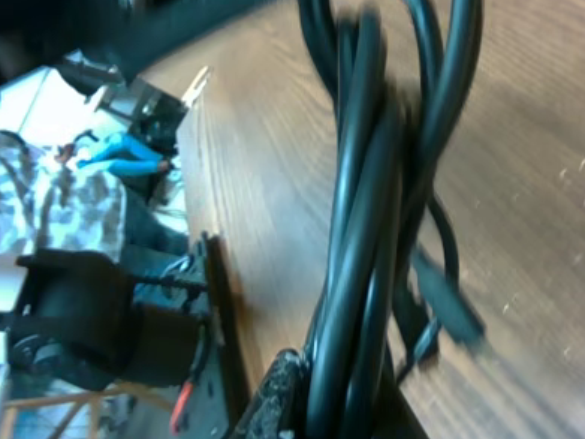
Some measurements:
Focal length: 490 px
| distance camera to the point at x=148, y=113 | 149.9 inches. |
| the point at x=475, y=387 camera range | 9.1 inches. |
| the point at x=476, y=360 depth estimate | 9.3 inches. |
